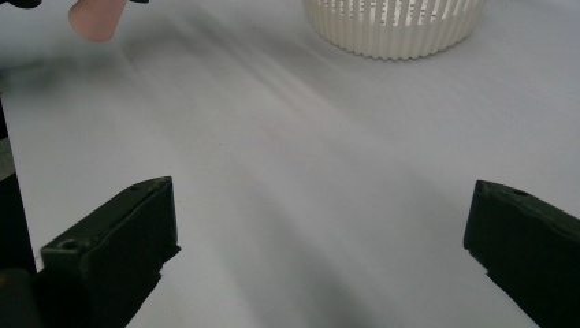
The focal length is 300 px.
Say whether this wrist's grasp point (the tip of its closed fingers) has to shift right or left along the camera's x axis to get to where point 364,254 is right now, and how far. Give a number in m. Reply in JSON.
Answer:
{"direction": "right", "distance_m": 0.029}

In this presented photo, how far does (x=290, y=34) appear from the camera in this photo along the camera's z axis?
261 mm

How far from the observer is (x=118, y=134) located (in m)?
0.228

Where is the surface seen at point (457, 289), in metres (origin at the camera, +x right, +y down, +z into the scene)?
(0.078, 0.058, 0.137)

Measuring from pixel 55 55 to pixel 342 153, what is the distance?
1.057 feet

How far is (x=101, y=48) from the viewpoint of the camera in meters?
0.301

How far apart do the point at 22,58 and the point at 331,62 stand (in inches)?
13.02

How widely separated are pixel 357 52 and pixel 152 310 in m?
0.218

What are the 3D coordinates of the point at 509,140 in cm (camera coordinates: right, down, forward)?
(13.0, -1.4, 17.4)

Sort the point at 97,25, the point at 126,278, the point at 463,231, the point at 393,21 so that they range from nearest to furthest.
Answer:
1. the point at 126,278
2. the point at 463,231
3. the point at 393,21
4. the point at 97,25

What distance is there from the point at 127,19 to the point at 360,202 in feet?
1.066

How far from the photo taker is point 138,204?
2.78 inches

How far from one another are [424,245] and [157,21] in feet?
1.074

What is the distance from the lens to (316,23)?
0.810 ft

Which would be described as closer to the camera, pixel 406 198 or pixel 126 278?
pixel 126 278

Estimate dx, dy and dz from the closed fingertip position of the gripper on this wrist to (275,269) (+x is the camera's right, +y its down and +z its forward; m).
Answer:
(-0.016, 0.049, 0.042)

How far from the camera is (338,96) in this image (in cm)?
21.3

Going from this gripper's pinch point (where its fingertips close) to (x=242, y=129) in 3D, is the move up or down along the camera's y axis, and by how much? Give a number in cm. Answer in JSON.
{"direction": "up", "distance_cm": 3.1}

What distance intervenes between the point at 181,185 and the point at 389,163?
0.131 metres

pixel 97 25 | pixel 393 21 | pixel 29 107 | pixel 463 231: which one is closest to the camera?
pixel 463 231

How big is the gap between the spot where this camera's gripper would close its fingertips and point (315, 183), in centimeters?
6.6

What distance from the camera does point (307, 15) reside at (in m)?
0.273

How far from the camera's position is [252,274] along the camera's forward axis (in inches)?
6.08

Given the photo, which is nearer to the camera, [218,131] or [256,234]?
[256,234]

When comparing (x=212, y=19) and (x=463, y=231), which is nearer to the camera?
(x=463, y=231)

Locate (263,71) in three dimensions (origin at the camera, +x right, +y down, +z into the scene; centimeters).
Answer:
(-2.1, -7.4, 24.0)

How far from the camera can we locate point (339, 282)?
0.479ft
